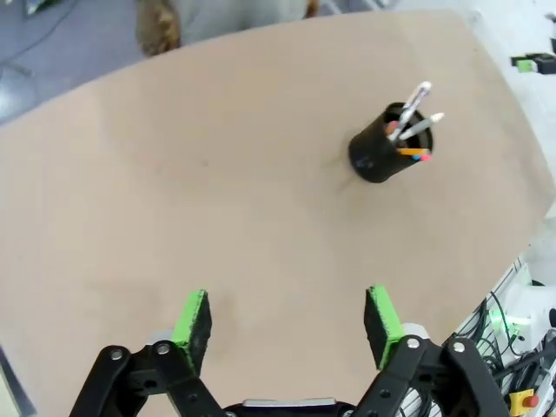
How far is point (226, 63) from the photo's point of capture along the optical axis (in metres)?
0.426

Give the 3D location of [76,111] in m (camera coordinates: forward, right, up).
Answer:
(0.353, -0.274, 0.138)

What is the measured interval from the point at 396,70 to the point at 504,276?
591mm

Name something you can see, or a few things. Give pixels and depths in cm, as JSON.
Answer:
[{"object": "pens", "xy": [407, 114], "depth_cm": 36.2}, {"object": "pen holder", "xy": [380, 148], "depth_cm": 37.0}]

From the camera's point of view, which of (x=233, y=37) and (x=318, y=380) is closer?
(x=318, y=380)

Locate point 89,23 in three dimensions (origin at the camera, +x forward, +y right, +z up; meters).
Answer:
(1.390, -1.127, 1.136)

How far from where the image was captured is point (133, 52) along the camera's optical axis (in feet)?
4.658

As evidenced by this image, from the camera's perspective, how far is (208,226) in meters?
0.374

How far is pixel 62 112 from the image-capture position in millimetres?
347

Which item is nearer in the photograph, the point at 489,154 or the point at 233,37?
the point at 233,37

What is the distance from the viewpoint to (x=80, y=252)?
32.6cm

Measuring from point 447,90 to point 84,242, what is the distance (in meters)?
0.682

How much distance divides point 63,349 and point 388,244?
1.510 feet

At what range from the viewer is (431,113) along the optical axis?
51.5 cm

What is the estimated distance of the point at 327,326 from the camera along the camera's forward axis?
0.387m

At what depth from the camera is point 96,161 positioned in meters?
0.351

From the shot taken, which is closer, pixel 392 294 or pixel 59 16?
pixel 392 294
